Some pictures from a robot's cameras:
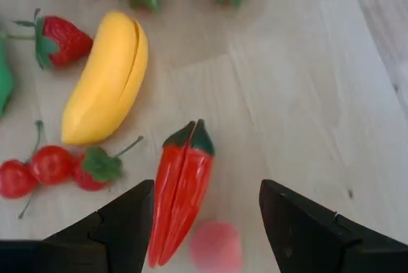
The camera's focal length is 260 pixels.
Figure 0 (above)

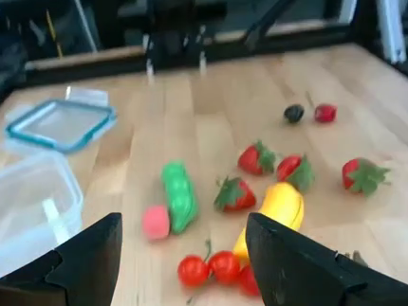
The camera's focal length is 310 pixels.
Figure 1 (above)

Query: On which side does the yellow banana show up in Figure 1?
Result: right
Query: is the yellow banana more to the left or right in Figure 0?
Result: left
